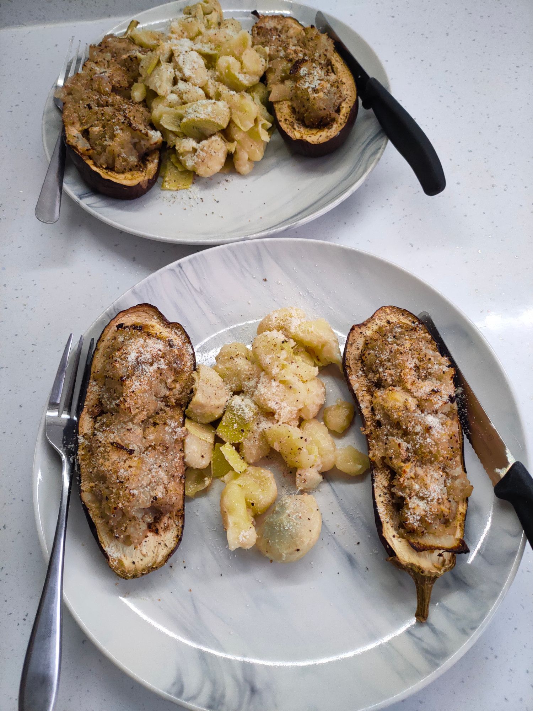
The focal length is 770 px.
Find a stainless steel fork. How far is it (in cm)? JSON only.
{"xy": [60, 149], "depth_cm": 58.5}
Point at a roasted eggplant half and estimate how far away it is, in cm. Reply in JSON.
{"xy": [409, 443], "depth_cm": 46.5}
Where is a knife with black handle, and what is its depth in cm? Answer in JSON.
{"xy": [393, 118], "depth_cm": 57.7}
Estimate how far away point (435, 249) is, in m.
0.596
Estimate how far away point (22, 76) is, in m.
0.687
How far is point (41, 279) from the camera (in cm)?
59.1
